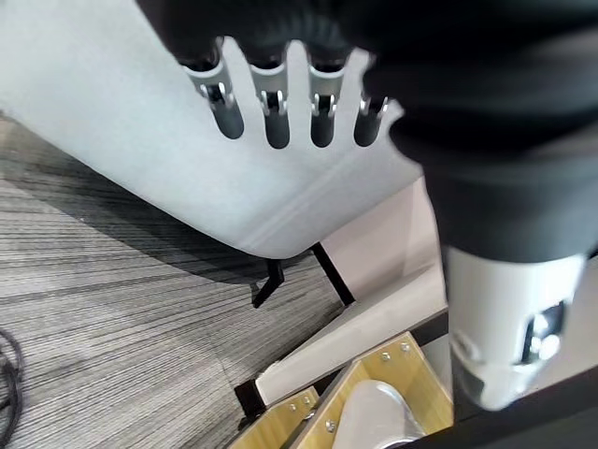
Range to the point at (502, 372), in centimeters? 7.7 cm
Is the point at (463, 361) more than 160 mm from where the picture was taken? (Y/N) N
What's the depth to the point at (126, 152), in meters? 0.408 m
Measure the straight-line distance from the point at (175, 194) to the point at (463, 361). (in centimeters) 46.3 cm
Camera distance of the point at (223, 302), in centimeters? 65.6 cm
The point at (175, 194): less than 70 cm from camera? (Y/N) Y
